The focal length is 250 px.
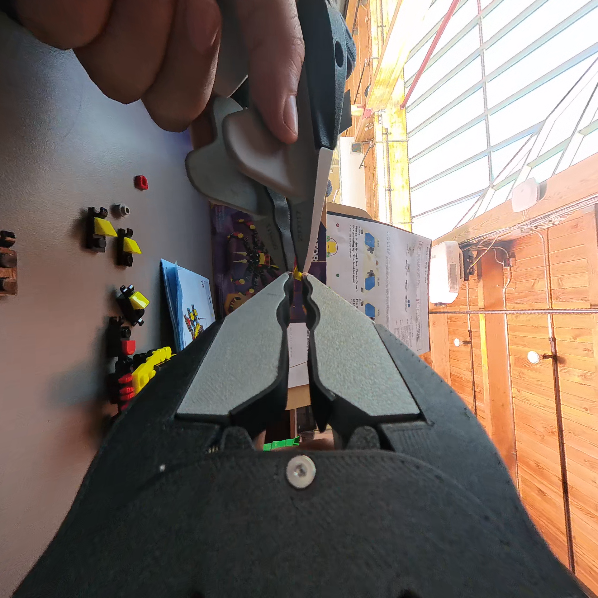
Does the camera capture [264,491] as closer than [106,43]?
Yes

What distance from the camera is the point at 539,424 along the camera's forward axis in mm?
2756

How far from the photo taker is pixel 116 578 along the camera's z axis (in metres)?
0.038

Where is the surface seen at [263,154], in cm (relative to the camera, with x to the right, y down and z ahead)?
(-1.6, -6.4, 11.1)

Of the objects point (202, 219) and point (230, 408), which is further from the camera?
point (202, 219)

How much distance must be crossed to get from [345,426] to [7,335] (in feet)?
0.394

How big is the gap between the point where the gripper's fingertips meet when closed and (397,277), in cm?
43.6

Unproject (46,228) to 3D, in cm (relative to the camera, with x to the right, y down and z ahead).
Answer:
(-10.4, -2.9, 10.4)

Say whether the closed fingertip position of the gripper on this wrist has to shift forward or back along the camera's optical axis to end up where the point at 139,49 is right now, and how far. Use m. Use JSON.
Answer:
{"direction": "back", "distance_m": 0.061}

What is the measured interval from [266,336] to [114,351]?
10.0 cm

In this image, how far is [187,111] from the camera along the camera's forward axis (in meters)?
0.113

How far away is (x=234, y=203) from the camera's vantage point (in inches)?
5.33

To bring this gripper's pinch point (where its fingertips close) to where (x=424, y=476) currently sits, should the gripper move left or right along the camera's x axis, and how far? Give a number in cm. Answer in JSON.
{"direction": "right", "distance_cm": 2.5}

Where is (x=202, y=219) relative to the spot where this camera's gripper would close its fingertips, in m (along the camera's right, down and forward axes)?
(-0.106, -0.073, 0.124)

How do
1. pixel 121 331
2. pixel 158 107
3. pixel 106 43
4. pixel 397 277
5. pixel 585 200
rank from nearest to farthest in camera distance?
1. pixel 106 43
2. pixel 158 107
3. pixel 121 331
4. pixel 397 277
5. pixel 585 200

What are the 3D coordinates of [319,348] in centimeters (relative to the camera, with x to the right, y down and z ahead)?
(0.7, 1.7, 8.5)

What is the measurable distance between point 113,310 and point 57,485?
80 mm

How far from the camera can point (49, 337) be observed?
4.10 inches

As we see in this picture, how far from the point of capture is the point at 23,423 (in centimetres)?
9.4

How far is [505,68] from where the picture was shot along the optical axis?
3.917 metres

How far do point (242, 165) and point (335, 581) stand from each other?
0.121 meters

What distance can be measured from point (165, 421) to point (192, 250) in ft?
0.708

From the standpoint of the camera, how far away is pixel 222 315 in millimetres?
313

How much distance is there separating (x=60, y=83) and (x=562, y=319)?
360.4 centimetres

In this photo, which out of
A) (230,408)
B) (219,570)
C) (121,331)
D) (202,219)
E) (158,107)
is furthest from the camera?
(202,219)

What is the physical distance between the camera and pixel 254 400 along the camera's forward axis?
0.067 meters

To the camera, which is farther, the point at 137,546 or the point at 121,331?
the point at 121,331
